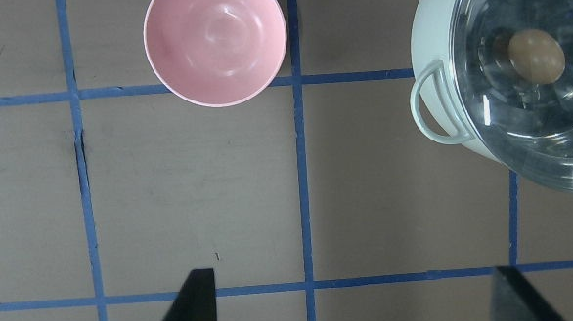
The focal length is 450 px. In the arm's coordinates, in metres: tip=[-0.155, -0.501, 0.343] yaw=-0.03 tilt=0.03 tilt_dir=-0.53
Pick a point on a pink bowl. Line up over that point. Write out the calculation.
Pink bowl: at (213, 24)
Going straight down, the gripper lands at: (317, 131)
Gap right in the picture ≈ -0.108 m
Gap up in the picture ≈ 0.115 m
Picture right, in the arm's axes = (cos(yaw), sin(yaw)) = (cos(-0.03), sin(-0.03)) = (1.000, -0.030)
Picture up, in the arm's axes = (-sin(yaw), cos(yaw)) = (0.030, 1.000)
Move = gap right × picture right + gap up × picture up = -0.108 × (1.000, -0.030) + 0.115 × (0.030, 1.000) = (-0.105, 0.118) m
Target = tip + move = (-0.155, -0.501) + (-0.105, 0.118) = (-0.260, -0.383) m
Distance to move = √((-0.105)² + 0.118²) = 0.158 m
Lined up before moving (within 0.02 m)? 0.158 ≥ 0.02, so no
